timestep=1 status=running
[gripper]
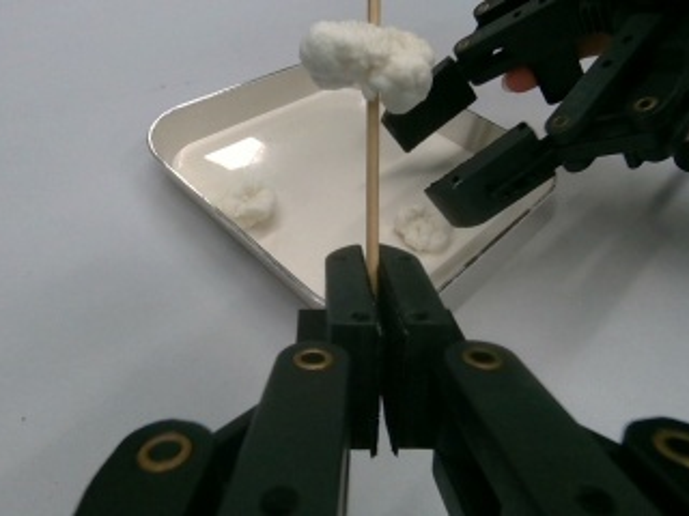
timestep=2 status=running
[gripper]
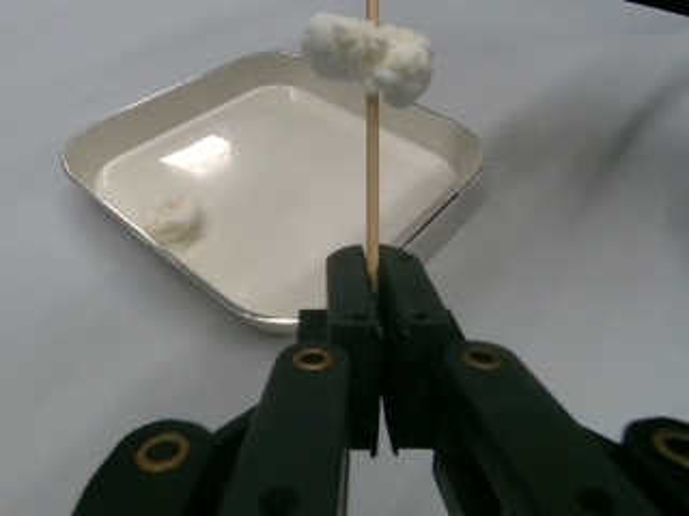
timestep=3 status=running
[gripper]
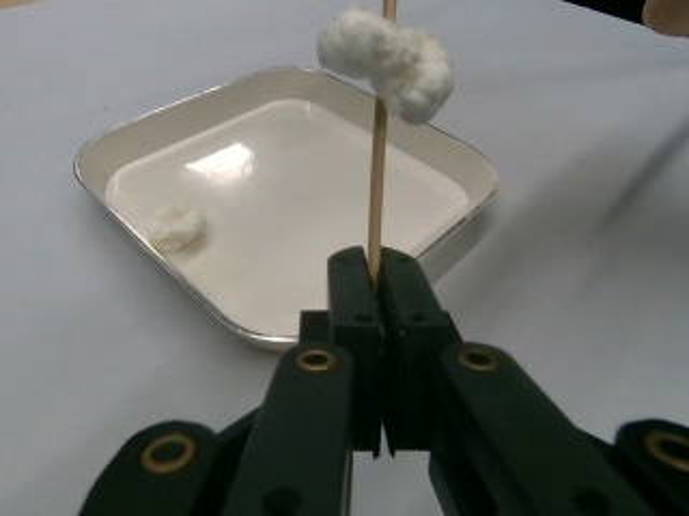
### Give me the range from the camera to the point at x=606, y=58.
0.370 m.

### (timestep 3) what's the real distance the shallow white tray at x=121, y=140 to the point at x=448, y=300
0.167 m.

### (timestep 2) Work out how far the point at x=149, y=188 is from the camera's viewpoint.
0.208 m.

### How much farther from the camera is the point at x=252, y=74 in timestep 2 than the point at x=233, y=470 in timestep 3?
0.206 m.

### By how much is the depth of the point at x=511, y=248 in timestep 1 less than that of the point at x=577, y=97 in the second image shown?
0.091 m.

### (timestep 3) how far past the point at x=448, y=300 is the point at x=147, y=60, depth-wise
0.113 m.

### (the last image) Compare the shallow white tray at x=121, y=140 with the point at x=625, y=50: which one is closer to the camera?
The shallow white tray at x=121, y=140.

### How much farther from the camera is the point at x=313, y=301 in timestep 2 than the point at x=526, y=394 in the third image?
0.112 m.

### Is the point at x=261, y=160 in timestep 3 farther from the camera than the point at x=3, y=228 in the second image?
Yes.

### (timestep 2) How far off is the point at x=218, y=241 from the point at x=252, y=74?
0.126 m.

